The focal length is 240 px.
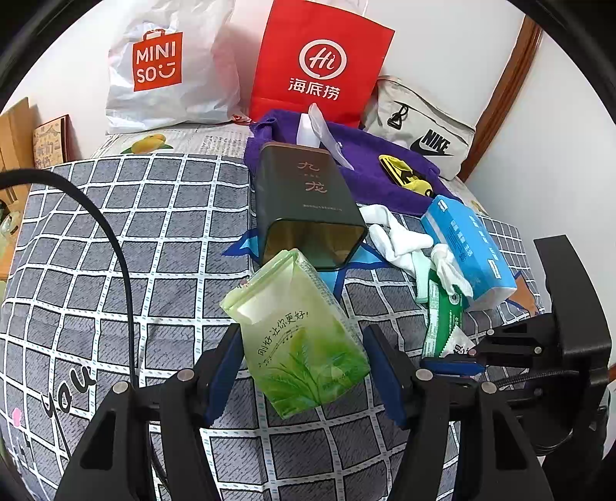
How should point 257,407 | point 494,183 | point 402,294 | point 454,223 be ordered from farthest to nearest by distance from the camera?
point 494,183, point 454,223, point 402,294, point 257,407

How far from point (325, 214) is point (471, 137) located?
2.048 feet

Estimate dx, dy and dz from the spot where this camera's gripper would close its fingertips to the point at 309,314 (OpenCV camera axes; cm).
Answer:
(0.3, -1.3, -2.3)

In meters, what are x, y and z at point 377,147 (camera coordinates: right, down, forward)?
(0.151, -0.244, 0.421)

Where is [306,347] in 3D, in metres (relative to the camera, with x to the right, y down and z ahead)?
(0.001, 0.036, 0.103)

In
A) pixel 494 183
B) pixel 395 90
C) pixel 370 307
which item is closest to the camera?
pixel 370 307

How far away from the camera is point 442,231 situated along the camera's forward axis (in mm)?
277

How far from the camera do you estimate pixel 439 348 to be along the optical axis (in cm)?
19.0

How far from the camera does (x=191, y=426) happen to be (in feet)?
0.170

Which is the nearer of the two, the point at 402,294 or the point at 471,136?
the point at 402,294

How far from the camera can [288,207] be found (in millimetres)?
163

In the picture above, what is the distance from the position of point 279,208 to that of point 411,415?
0.144 metres

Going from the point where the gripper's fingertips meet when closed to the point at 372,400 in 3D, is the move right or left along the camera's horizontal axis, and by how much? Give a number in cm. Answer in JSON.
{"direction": "right", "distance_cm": 5.2}

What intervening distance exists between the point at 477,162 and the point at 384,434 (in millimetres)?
884

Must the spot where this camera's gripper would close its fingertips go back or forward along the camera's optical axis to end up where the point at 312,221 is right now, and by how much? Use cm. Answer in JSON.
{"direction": "forward", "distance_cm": 3.1}

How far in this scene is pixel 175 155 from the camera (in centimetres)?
23.2

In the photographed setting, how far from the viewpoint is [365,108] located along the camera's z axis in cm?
41.9

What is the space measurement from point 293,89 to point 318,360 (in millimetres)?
446

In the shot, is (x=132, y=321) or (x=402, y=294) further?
(x=402, y=294)

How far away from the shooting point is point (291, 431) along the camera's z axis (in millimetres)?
122

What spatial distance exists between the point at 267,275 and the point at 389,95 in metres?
0.498

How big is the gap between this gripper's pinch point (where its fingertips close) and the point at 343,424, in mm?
80

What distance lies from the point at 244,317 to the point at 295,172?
5.31 inches

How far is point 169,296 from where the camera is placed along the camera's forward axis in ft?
0.516

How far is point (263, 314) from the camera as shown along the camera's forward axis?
10.9cm

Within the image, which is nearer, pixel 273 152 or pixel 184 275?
pixel 184 275

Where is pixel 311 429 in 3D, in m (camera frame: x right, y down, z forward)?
(0.005, 0.104, 0.127)
